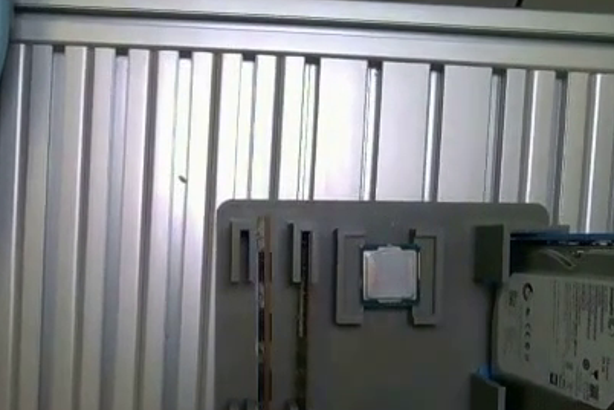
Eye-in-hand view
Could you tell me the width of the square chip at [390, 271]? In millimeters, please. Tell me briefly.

The width of the square chip at [390, 271] is 33mm.

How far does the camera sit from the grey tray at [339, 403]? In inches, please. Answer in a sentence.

From the lens, the grey tray at [339, 403] is about 14.8in away.

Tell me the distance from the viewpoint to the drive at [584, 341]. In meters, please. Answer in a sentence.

The drive at [584, 341] has a depth from the camera of 0.285m.

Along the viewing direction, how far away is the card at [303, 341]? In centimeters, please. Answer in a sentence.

In this image, the depth of the card at [303, 341] is roughly 37.2cm.

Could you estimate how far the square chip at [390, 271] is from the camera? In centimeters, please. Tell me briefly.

The square chip at [390, 271] is at a depth of 36.1cm.

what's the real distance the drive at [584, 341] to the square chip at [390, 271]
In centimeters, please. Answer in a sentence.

The direct distance between the drive at [584, 341] and the square chip at [390, 271] works out to 10.9cm.

